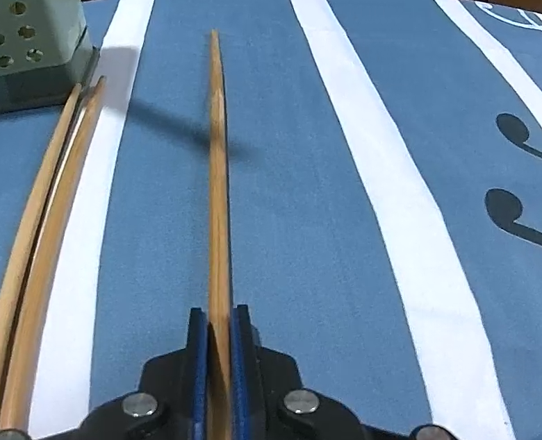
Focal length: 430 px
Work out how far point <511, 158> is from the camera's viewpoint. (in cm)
19.3 centimeters.

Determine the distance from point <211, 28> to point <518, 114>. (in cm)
20.2 centimeters.

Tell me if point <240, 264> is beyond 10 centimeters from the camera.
Yes.

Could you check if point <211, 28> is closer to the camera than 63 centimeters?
Yes.

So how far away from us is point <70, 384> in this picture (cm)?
11.7 centimeters.

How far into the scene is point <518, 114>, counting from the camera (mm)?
220 millimeters.

